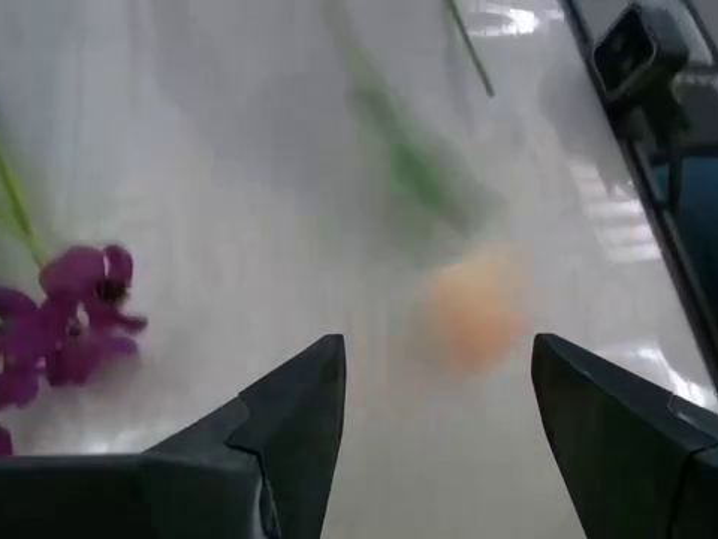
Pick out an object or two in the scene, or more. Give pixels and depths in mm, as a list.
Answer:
- green stem (424,169): 267 mm

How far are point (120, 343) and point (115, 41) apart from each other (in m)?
0.17

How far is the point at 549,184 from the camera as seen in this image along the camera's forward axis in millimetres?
281

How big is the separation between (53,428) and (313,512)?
147 millimetres

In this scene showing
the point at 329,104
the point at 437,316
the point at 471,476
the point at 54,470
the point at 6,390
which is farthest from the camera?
the point at 329,104

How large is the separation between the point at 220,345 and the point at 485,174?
17.0cm

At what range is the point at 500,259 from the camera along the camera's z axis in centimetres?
25.2

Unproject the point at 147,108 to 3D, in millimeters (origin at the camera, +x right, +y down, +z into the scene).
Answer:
(-105, -80, 249)

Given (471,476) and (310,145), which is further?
(310,145)

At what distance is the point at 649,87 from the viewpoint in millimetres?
290

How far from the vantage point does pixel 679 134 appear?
29.0cm

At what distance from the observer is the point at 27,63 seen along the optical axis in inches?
9.70

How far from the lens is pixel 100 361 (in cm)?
18.6

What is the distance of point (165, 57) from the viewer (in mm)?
264

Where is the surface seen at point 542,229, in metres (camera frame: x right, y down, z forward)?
(0.103, -0.022, 0.266)

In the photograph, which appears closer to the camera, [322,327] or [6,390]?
[6,390]

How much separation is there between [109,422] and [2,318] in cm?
5.5

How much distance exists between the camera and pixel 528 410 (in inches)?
8.65
